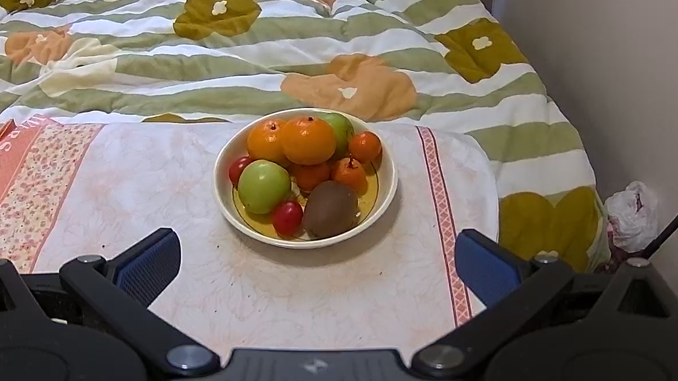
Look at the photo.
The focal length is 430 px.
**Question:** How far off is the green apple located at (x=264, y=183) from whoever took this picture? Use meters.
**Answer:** 0.421 m

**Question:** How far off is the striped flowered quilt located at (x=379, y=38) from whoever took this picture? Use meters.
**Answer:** 0.984 m

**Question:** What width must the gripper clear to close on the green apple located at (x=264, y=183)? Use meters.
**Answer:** 0.054 m

